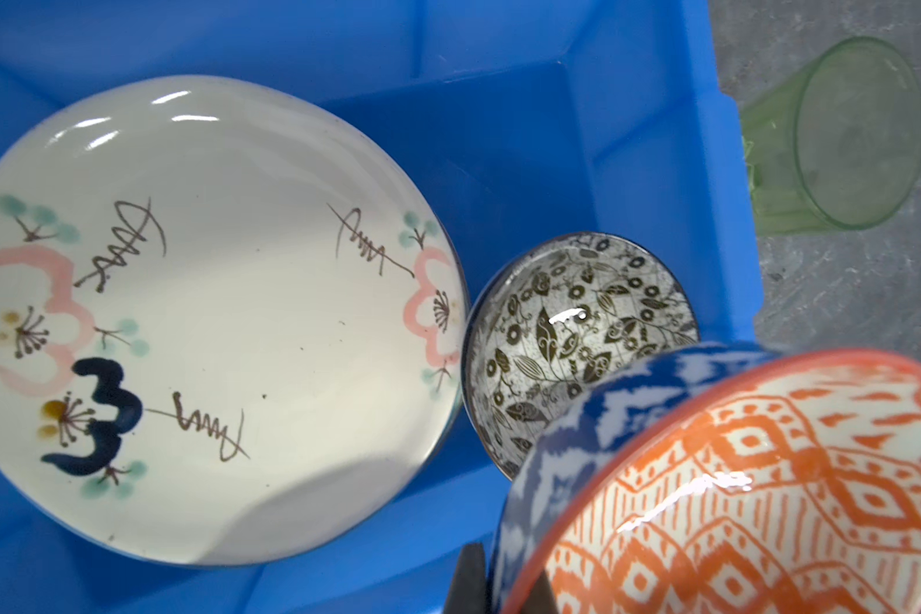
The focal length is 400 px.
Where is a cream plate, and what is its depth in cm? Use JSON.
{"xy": [206, 281], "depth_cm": 18.2}
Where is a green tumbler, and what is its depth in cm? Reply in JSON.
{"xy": [835, 133], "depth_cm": 18.8}
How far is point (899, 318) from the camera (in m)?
0.333
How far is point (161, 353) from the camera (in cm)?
17.9
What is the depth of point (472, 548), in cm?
8.9
